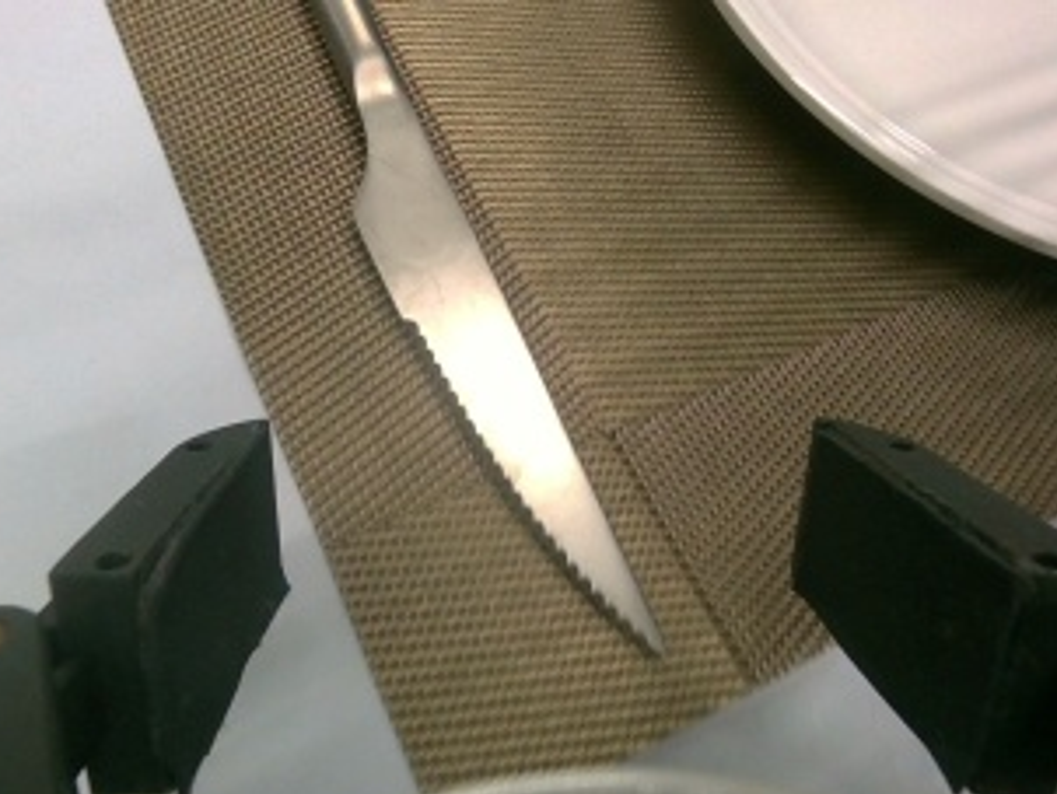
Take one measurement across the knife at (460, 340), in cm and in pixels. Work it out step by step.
Actual size: about 1.8 cm
Edges: (428, 355), (514, 315)
Size in pixels = sqrt((514 - 428)^2 + (355 - 315)^2) = 95 px
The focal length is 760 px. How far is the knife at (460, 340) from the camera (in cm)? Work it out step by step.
Distance from the camera = focal length * actual size / size in pixels = 760 * 1.8 / 95 = 14.4 cm
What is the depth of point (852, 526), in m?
0.09
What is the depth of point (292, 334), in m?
0.14
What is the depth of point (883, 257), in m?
0.16
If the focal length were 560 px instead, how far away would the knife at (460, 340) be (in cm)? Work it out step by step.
Distance from the camera = focal length * actual size / size in pixels = 560 * 1.8 / 95 = 10.6 cm
